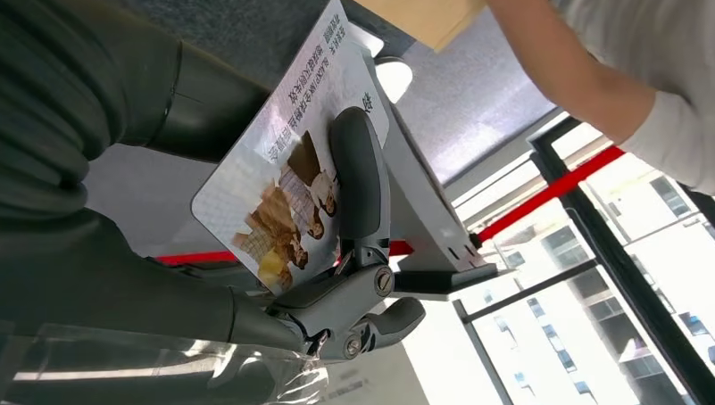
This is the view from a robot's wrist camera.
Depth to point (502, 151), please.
about 320.2 centimetres
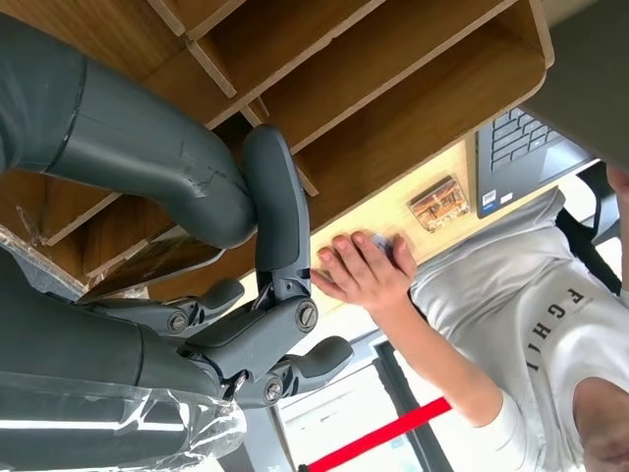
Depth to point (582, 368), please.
about 82.3 centimetres
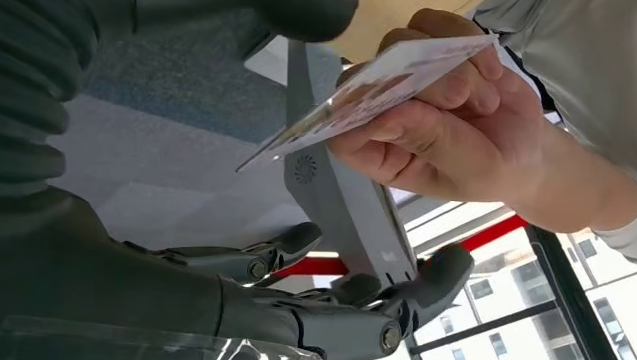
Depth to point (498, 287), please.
about 334.5 centimetres
